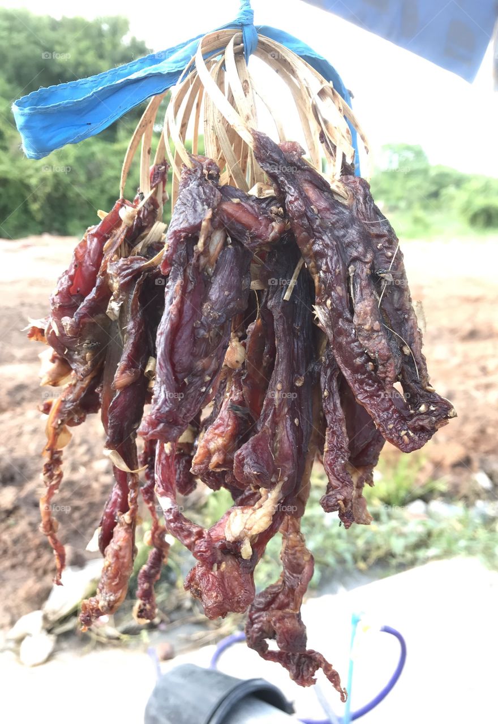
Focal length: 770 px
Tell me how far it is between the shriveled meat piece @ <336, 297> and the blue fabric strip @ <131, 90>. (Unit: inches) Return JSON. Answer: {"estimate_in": 6.8}
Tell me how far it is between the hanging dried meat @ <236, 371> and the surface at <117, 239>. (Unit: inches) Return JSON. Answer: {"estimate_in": 3.9}
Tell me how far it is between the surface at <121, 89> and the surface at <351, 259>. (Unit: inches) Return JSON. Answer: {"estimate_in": 6.7}
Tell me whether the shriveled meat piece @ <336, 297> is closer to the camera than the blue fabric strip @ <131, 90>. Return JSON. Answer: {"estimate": true}
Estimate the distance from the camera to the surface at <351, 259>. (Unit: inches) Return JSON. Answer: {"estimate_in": 14.7}
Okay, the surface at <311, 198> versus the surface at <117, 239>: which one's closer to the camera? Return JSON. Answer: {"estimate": "surface at <311, 198>"}
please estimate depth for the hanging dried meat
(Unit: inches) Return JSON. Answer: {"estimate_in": 16.7}
